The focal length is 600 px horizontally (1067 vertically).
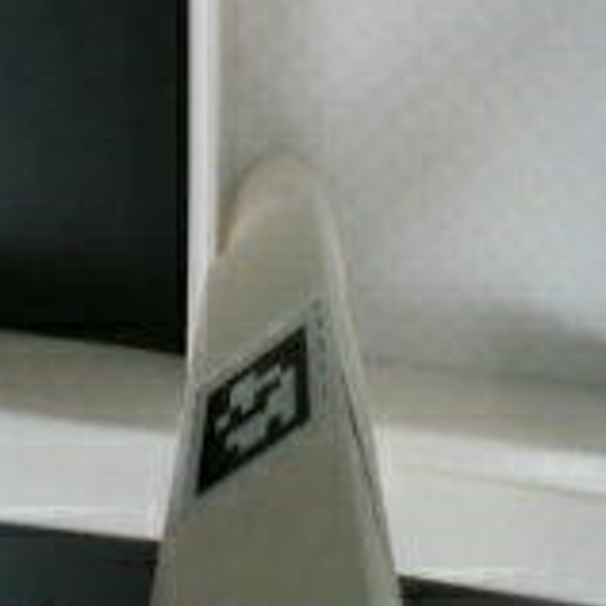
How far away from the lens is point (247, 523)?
0.09 m

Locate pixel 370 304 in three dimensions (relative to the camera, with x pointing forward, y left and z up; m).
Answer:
(0.193, -0.021, 0.000)

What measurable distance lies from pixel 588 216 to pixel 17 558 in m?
0.20

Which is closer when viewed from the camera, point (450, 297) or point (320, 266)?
point (320, 266)

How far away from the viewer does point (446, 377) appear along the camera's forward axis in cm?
19.6

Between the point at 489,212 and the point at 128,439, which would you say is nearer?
the point at 128,439

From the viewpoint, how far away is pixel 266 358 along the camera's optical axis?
99 mm

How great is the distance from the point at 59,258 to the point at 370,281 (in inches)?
3.80

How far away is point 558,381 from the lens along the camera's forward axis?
20.2 cm

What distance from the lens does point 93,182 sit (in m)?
0.18

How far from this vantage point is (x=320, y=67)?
0.18 meters

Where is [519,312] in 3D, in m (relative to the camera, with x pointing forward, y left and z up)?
(0.196, -0.069, -0.002)

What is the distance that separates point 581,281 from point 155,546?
0.15 m

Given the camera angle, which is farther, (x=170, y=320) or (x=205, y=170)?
(x=170, y=320)

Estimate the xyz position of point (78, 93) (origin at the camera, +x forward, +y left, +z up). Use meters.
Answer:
(0.175, 0.065, 0.034)

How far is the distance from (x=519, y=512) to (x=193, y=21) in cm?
11.9

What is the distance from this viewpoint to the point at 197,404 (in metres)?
0.09

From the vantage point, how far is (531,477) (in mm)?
178

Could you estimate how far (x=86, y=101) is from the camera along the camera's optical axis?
0.17 metres

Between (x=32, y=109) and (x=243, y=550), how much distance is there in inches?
4.96

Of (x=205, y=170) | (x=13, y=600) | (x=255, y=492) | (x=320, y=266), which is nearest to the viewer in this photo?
(x=255, y=492)

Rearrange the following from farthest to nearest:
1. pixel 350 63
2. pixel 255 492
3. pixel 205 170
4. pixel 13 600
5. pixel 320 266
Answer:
pixel 13 600 > pixel 350 63 > pixel 205 170 > pixel 320 266 > pixel 255 492

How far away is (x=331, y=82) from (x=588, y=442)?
0.320 feet
